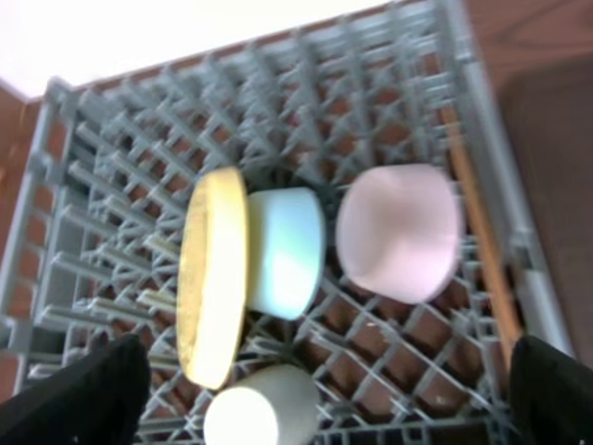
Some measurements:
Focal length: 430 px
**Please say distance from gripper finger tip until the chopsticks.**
About 327mm.

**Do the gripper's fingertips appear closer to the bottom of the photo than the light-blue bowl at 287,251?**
Yes.

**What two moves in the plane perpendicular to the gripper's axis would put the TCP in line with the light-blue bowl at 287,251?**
Left: 27mm; down: 101mm.

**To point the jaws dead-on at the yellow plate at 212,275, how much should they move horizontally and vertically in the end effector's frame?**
Left: 73mm; down: 93mm.

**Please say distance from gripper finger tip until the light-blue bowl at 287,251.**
About 234mm.

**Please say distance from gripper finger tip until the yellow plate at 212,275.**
About 204mm.

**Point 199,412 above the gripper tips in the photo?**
No.

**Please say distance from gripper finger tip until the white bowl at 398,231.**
About 225mm.

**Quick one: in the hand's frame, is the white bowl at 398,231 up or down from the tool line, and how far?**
Down: 79mm.

